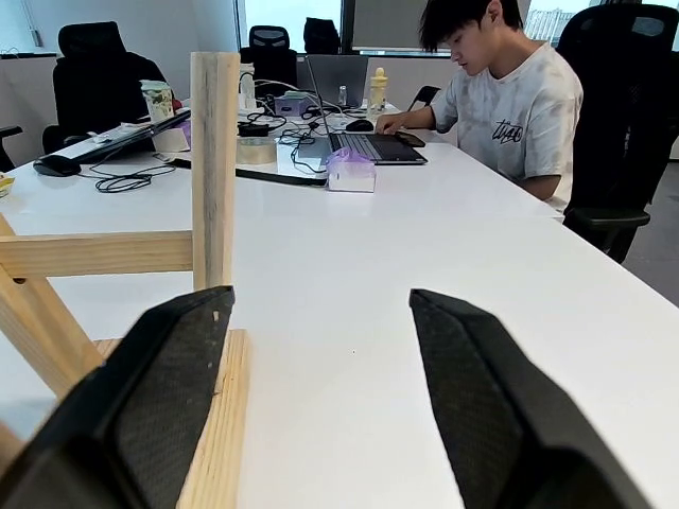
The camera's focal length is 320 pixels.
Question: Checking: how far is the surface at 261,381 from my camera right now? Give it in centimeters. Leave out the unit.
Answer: 28

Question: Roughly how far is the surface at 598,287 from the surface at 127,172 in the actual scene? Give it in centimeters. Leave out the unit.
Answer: 88

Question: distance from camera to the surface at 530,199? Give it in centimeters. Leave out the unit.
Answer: 64

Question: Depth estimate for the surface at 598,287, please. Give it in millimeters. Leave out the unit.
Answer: 402

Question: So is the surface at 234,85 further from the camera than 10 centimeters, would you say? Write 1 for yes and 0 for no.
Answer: 1

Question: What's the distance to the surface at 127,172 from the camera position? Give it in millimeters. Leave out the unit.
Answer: 712

